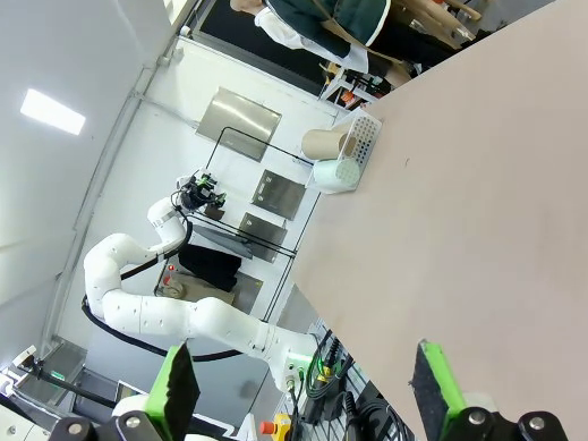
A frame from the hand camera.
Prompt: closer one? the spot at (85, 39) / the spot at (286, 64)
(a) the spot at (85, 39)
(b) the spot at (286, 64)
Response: (a) the spot at (85, 39)

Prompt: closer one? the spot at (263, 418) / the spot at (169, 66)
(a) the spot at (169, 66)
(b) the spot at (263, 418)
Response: (b) the spot at (263, 418)

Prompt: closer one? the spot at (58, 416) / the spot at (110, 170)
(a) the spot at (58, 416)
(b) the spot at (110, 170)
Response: (a) the spot at (58, 416)

